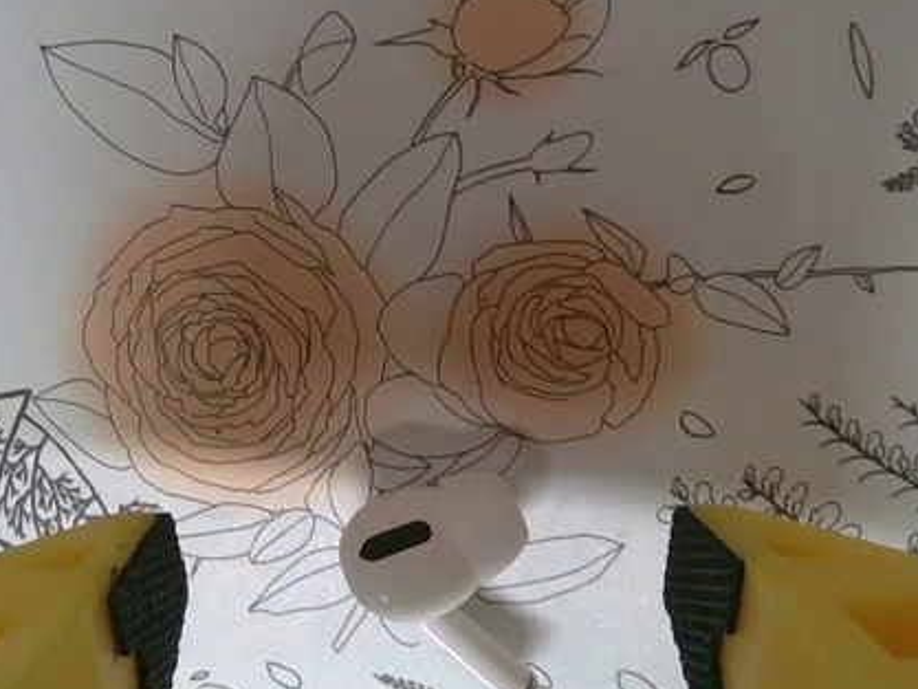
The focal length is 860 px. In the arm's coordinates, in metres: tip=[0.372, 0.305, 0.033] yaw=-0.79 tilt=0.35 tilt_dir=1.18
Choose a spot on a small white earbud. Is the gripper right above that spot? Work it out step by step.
Small white earbud: at (421, 547)
Going straight down, the gripper lands at: (437, 507)
Gap right in the picture ≈ -0.002 m
Gap up in the picture ≈ -0.004 m
Picture right, in the arm's axes = (cos(yaw), sin(yaw)) = (cos(-0.79), sin(-0.79)) = (0.704, -0.710)
Picture up, in the arm's axes = (-sin(yaw), cos(yaw)) = (0.710, 0.704)
Move = gap right * picture right + gap up * picture up = -0.002 * (0.704, -0.710) + (-0.004) * (0.710, 0.704) = (-0.004, -0.001) m
New position = tip + move = (0.372, 0.305) + (-0.004, -0.001) = (0.368, 0.304) m
Length of the move = sqrt((-0.004)^2 + (-0.001)^2) = 0.004 m
Lined up (within 0.02 m)? 0.004 < 0.02, so yes
